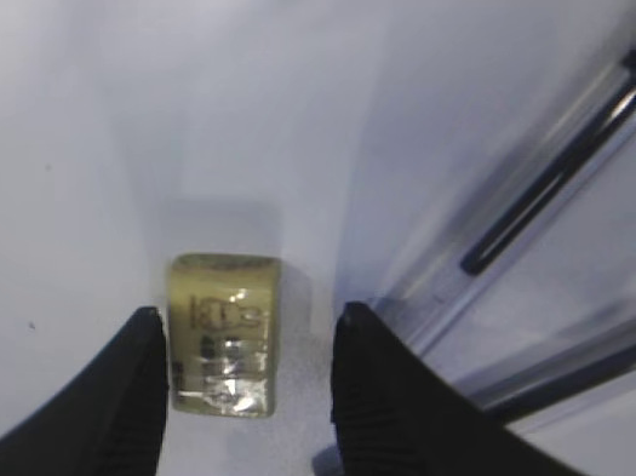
1. what in-plane offset gets the end effector aligned with the yellowish eraser in the wrist cam view
0.5 cm to the left; 0.0 cm down.
2. Along the viewing direction, how far away is the yellowish eraser?
[A] 17.5 cm
[B] 26.0 cm
[C] 11.8 cm
[D] 8.0 cm
C
